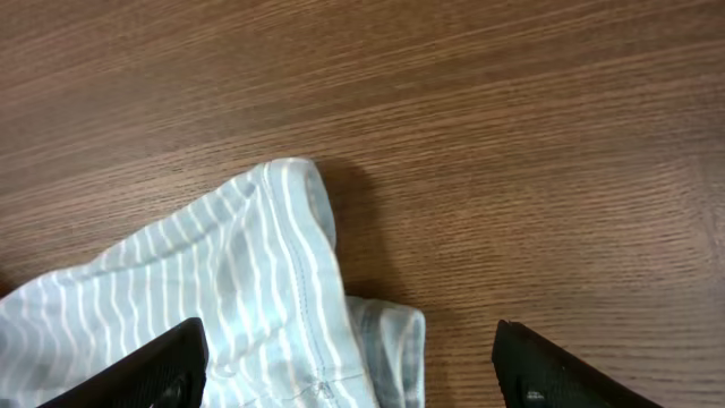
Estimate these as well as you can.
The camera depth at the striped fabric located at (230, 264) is 17.2 cm.
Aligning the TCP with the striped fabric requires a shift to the left.
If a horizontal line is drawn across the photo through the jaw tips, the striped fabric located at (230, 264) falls above it.
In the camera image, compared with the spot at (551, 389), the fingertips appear higher.
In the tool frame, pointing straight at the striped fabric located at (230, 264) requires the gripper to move down.
